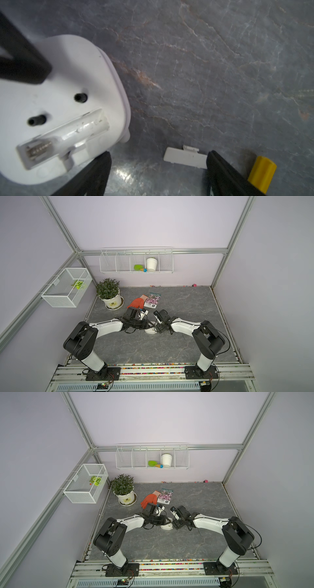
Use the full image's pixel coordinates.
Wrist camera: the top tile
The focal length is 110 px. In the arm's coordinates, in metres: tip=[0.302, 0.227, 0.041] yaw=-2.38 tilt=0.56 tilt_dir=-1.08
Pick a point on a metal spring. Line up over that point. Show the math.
Metal spring: at (39, 149)
Going straight down, the gripper lands at: (153, 145)
Error right in the picture: about -0.081 m
Error up in the picture: about 0.015 m (as if seen from straight overhead; perspective puts the point's pixel below the landing spot)
Picture right, in the arm's axes = (cos(yaw), sin(yaw)) = (cos(-2.38), sin(-2.38)) = (-0.724, -0.690)
Picture up, in the arm's axes = (-sin(yaw), cos(yaw)) = (0.690, -0.724)
Move = error right * picture right + error up * picture up = -0.081 * (-0.724, -0.690) + 0.015 * (0.690, -0.724) = (0.069, 0.045) m
Target = tip + move = (0.302, 0.227) + (0.069, 0.045) = (0.371, 0.272) m
Distance to move = sqrt(0.069^2 + 0.045^2) = 0.082 m
Lined up before moving (within 0.02 m)? 0.082 >= 0.02, so no
